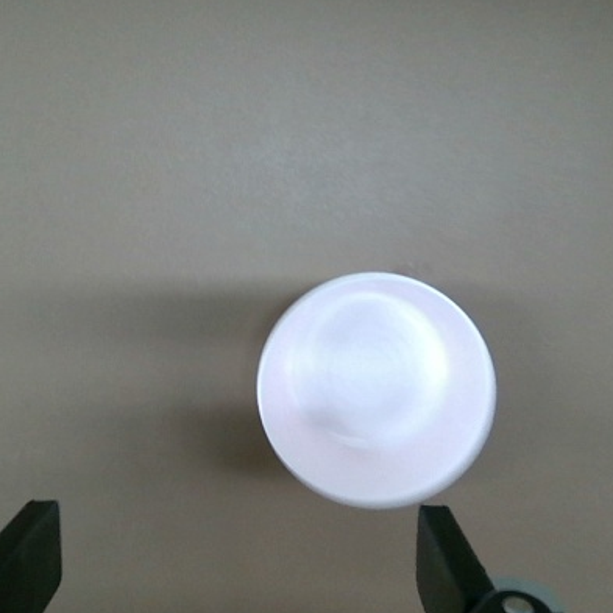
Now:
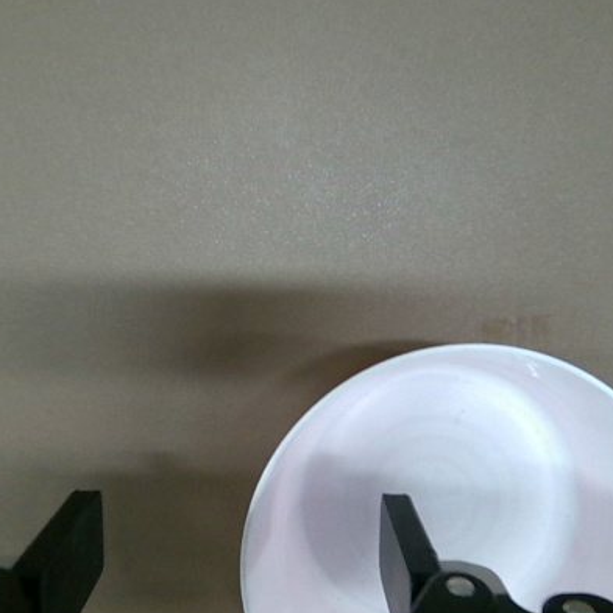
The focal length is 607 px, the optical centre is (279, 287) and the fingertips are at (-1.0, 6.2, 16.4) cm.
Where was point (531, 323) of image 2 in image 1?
[422, 267]
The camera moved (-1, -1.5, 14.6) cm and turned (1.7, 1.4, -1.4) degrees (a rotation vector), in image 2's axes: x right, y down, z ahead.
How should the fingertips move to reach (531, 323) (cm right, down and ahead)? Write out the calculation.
Same point in image 1: (422, 267)
Lens distortion: small
With the camera's turn undone = (422, 267) rotated by (-1.7, -1.4, 1.4) degrees = (407, 288)
Parallax in x = 407 - 531 = -124 px
Pixels from centre = 407 - 279 = 128 px
Depth = (focal length * move right - pixels from centre * move ahead) / parallax = (607 * (-1) - 128 * 14.6) / (-124) = (-607 - 1868.8) / (-124) = -2475.8 / (-124) = 20.0 cm
Right of the camera = (x - centre x) * depth / focal length = (531 - 279) * 20.0 / 607 = 8.3 cm
Down from the camera = (y - centre y) * depth / focal length = (323 - 287) * 20.0 / 607 = 1.2 cm
From the fingertips = (right, down, depth) - fingertips = (8.3, 1.2, 20.0) - (-1.0, 6.2, 16.4) = (9.3, -5.0, 3.6) cm
Between the fingers? no
